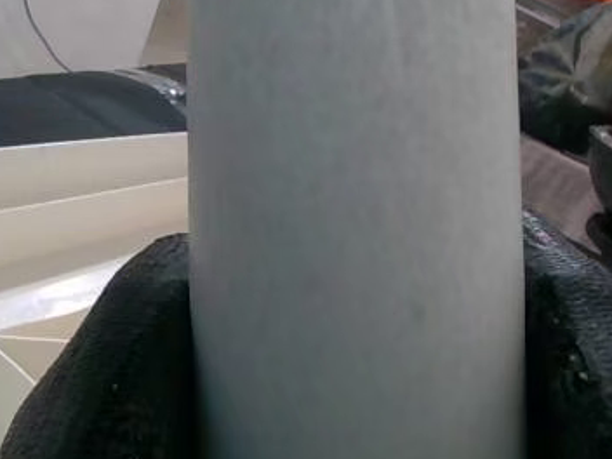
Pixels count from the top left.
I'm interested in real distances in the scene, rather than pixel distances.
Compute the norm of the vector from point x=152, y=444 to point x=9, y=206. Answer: 34.1 centimeters
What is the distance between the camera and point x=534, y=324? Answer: 7.2 centimeters
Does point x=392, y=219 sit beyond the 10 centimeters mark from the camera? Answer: No
